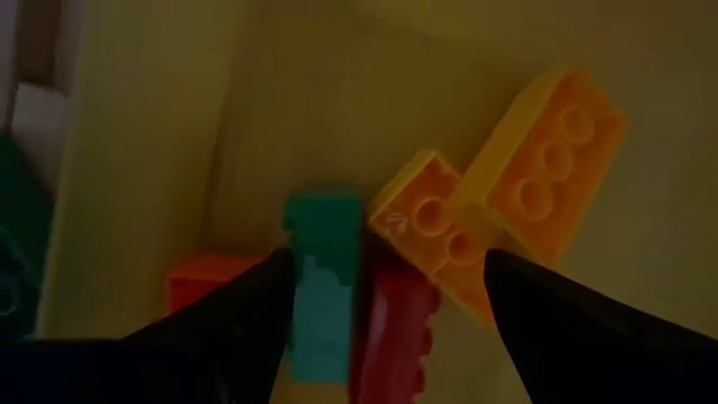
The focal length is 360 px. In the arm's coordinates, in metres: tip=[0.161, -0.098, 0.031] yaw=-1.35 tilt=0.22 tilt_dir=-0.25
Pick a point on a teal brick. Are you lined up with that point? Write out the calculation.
Teal brick: at (322, 282)
Spot straight below the gripper: (386, 253)
Error right in the image ≈ -0.021 m
Error up in the image ≈ -0.004 m
Image right, in the arm's axes = (cos(yaw), sin(yaw)) = (cos(-1.35), sin(-1.35)) = (0.219, -0.976)
Image up, in the arm's axes = (-sin(yaw), cos(yaw)) = (0.976, 0.219)
Move = error right × image right + error up × image up = -0.021 × (0.219, -0.976) + (-0.004) × (0.976, 0.219) = (-0.009, 0.020) m
New position = tip + move = (0.161, -0.098) + (-0.009, 0.020) = (0.152, -0.078) m
Length of the move = √((-0.009)² + 0.020²) = 0.022 m
Lined up (within 0.02 m)? 0.022 ≥ 0.02, so no
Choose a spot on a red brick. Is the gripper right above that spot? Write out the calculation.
Red brick: at (395, 327)
Spot straight below the gripper: (386, 253)
Error right in the image ≈ 0.002 m
Error up in the image ≈ -0.023 m
Image right, in the arm's axes = (cos(yaw), sin(yaw)) = (cos(-1.35), sin(-1.35)) = (0.219, -0.976)
Image up, in the arm's axes = (-sin(yaw), cos(yaw)) = (0.976, 0.219)
Move = error right × image right + error up × image up = 0.002 × (0.219, -0.976) + (-0.023) × (0.976, 0.219) = (-0.022, -0.007) m
New position = tip + move = (0.161, -0.098) + (-0.022, -0.007) = (0.139, -0.105) m
Length of the move = √((-0.022)² + (-0.007)²) = 0.023 m
Lined up (within 0.02 m)? 0.023 ≥ 0.02, so no
